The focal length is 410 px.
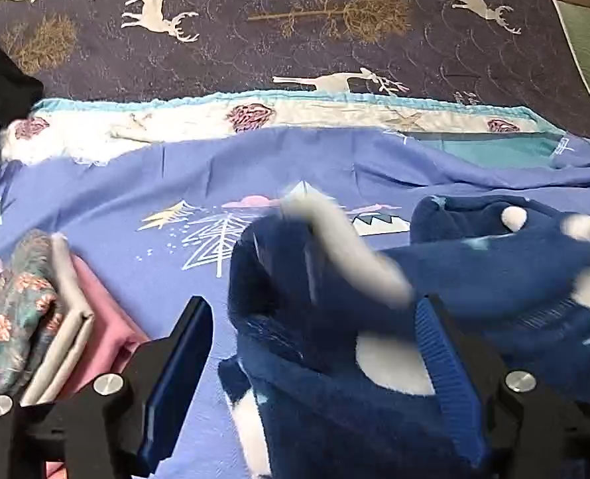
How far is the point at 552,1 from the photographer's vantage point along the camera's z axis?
1.010 meters

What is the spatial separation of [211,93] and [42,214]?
46.7cm

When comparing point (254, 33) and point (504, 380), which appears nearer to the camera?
point (504, 380)

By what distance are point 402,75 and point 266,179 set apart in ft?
1.659

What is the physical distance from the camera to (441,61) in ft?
3.163

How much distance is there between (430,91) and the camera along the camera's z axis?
0.897 meters

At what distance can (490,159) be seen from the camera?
28.42 inches

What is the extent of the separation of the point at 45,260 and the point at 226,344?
0.574 ft

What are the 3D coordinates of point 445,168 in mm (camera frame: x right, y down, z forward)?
(238, -110, 607)

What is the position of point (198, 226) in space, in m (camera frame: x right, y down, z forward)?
(-0.112, -0.014, 0.467)

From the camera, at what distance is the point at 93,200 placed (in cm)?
59.0

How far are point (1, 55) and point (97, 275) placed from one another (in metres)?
0.870

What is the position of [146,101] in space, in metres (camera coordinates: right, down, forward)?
(-0.346, -0.311, 0.858)

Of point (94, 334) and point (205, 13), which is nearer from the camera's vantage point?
point (94, 334)

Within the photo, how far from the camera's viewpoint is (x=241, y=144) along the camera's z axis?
68.0 centimetres

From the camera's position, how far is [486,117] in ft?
2.773

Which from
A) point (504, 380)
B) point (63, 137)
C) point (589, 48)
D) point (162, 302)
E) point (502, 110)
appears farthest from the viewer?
point (589, 48)

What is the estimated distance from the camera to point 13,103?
78.5 cm

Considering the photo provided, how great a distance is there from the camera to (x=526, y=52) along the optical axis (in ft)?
3.252

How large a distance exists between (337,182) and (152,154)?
1.082 ft

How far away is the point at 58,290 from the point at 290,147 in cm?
49.1

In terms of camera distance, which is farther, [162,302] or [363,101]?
[363,101]

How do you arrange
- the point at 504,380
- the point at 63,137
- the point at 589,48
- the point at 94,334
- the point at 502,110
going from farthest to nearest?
the point at 589,48
the point at 502,110
the point at 63,137
the point at 94,334
the point at 504,380
